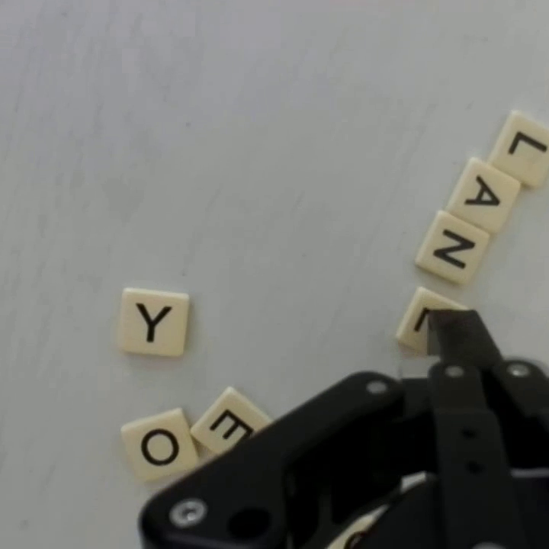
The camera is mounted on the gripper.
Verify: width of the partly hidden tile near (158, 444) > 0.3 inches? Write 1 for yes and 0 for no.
1
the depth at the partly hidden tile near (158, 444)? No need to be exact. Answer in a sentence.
The camera is 7 inches from the partly hidden tile near (158, 444).
